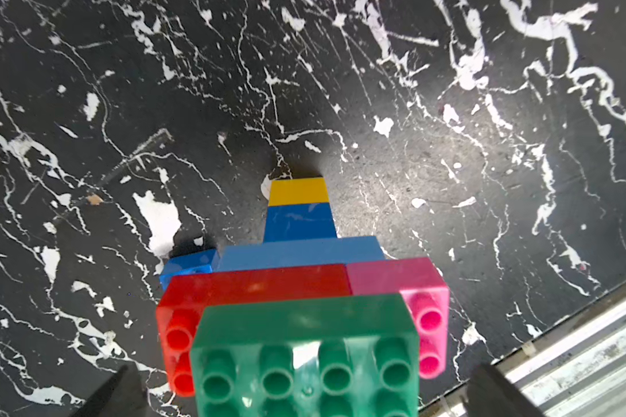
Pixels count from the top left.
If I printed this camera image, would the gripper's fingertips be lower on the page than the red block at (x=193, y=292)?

yes

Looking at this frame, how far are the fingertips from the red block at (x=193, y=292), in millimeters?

53mm

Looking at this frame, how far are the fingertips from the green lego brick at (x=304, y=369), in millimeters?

9mm

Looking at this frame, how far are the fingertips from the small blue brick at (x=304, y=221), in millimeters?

97mm

